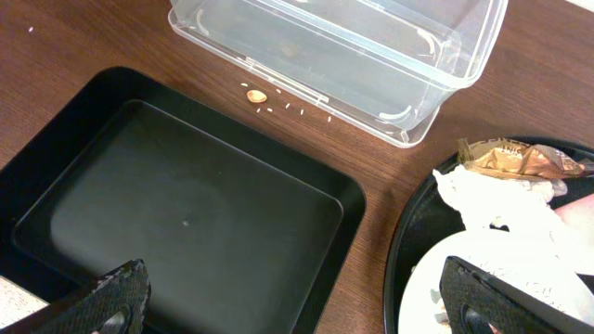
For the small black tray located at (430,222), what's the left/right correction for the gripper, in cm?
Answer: right 12.8
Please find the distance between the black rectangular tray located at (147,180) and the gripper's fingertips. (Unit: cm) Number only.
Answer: 23.3
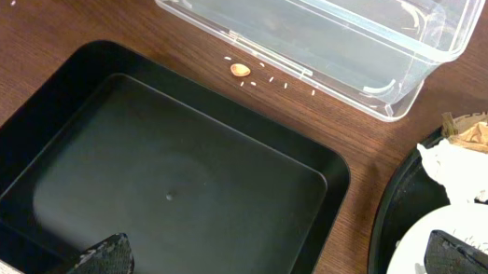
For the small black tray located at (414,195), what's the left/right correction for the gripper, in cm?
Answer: right 12.8
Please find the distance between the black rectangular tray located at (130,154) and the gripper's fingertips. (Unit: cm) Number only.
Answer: 23.4
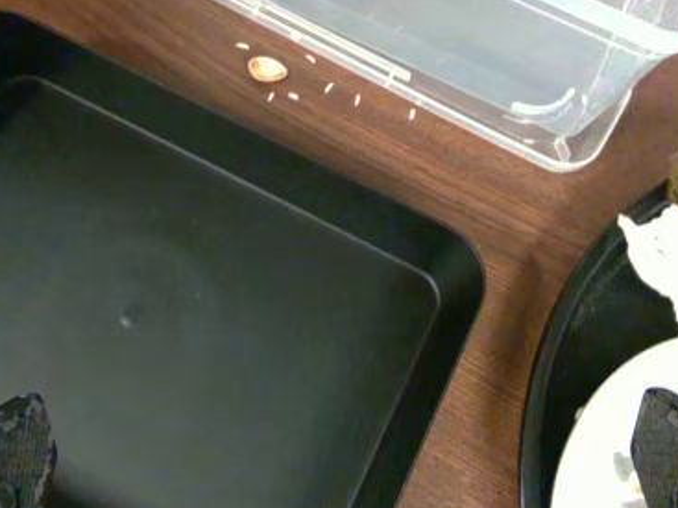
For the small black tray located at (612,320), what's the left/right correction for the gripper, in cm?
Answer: right 12.8
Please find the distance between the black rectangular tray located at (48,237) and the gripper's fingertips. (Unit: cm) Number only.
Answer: 23.3
